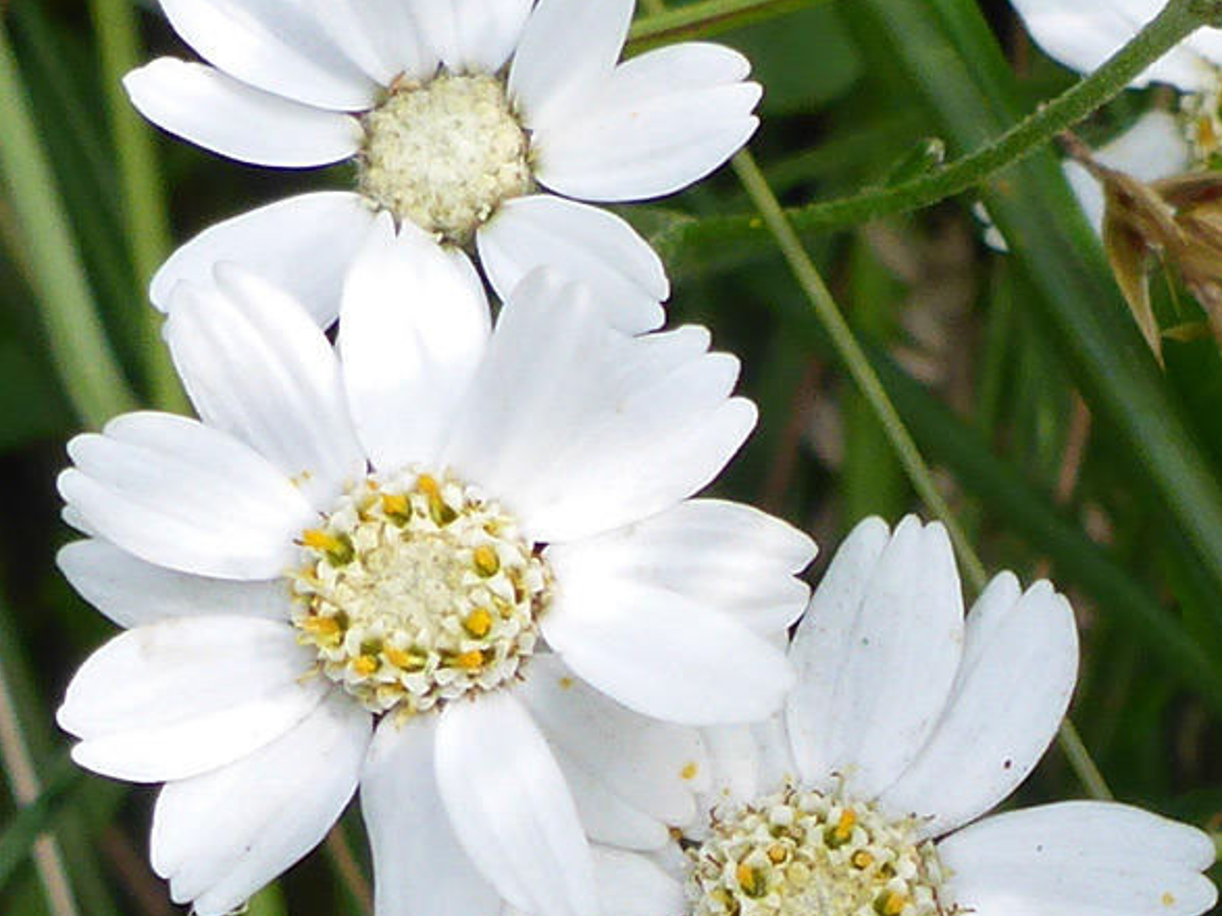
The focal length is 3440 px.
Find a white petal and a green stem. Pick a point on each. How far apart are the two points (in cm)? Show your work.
White petal: pixel (594, 415), depth ≈ 7.7 cm
Green stem: pixel (981, 157), depth ≈ 8.1 cm
Gap across the image ≈ 1.1 cm
Depth gap = 8.1 - 7.7 = 0.4 cm
Distance = sqrt(gap across the image^2 + depth gap^2) = sqrt(1.1^2 + 0.4^2) = 1.2 cm
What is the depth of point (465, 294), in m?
0.079
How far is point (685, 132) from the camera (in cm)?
8.1
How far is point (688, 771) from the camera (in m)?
0.082
